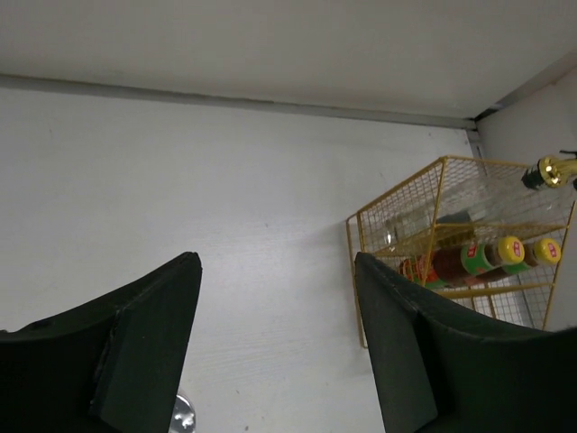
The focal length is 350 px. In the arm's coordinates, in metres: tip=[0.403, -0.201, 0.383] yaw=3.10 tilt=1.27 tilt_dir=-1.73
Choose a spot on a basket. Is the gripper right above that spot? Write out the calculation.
Basket: pixel (397, 226)
Where the gripper would land: (190, 324)
Error right in the picture ≈ 0.296 m
Error up in the picture ≈ 0.148 m
Picture right, in the arm's axes = (cos(yaw), sin(yaw)) = (cos(3.10), sin(3.10)) = (-0.999, 0.042)
Picture up, in the arm's axes = (-sin(yaw), cos(yaw)) = (-0.042, -0.999)
Move = error right × picture right + error up × picture up = 0.296 × (-0.999, 0.042) + 0.148 × (-0.042, -0.999) = (-0.302, -0.135) m
Goal = tip + move = (0.403, -0.201) + (-0.302, -0.135) = (0.101, -0.336) m
Length of the move = √((-0.302)² + (-0.135)²) = 0.331 m
Lined up (within 0.02 m)? 0.331 ≥ 0.02, so no
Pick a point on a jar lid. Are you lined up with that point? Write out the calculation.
Jar lid: pixel (181, 418)
Where the gripper would land: (190, 324)
Error right in the picture ≈ -0.014 m
Error up in the picture ≈ -0.092 m
Picture right, in the arm's axes = (cos(yaw), sin(yaw)) = (cos(3.10), sin(3.10)) = (-0.999, 0.042)
Picture up, in the arm's axes = (-sin(yaw), cos(yaw)) = (-0.042, -0.999)
Move = error right × picture right + error up × picture up = -0.014 × (-0.999, 0.042) + (-0.092) × (-0.042, -0.999) = (0.018, 0.091) m
Goal = tip + move = (0.403, -0.201) + (0.018, 0.091) = (0.421, -0.110) m
Length of the move = √(0.018² + 0.091²) = 0.093 m
Lined up (within 0.02 m)? 0.093 ≥ 0.02, so no
